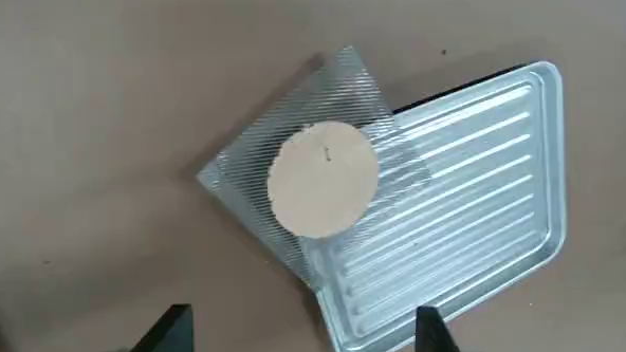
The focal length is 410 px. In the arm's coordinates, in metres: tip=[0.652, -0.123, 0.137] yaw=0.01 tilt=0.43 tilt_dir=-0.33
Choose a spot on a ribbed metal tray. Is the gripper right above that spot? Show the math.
Ribbed metal tray: pixel (459, 239)
Going straight down, the gripper lands at: (242, 213)
Offset right in the image: about 0.192 m
Offset up in the image: about -0.055 m
Image right, in the arm's axes = (cos(yaw), sin(yaw)) = (cos(0.01), sin(0.01)) = (1.000, 0.010)
Image up, in the arm's axes = (-sin(yaw), cos(yaw)) = (-0.010, 1.000)
Move = offset right * image right + offset up * image up = 0.192 * (1.000, 0.010) + (-0.055) * (-0.010, 1.000) = (0.193, -0.053) m
New position = tip + move = (0.652, -0.123) + (0.193, -0.053) = (0.845, -0.176) m
Length of the move = sqrt(0.193^2 + (-0.053)^2) = 0.200 m
Lined up (within 0.02 m)? 0.200 >= 0.02, so no
